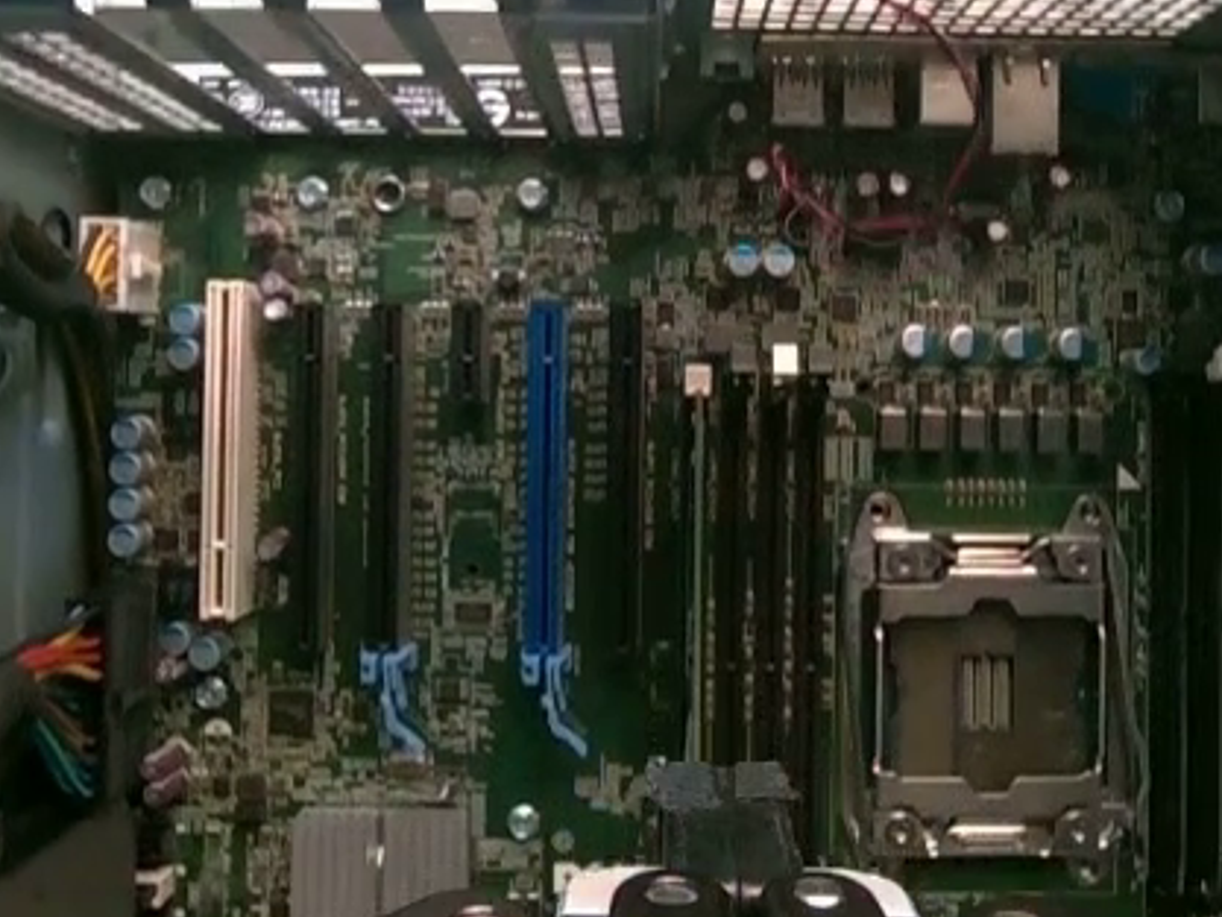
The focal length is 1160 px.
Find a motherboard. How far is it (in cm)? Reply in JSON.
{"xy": [555, 479], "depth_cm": 30.2}
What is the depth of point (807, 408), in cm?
30.6
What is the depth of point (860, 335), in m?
0.312
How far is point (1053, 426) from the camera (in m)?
0.305
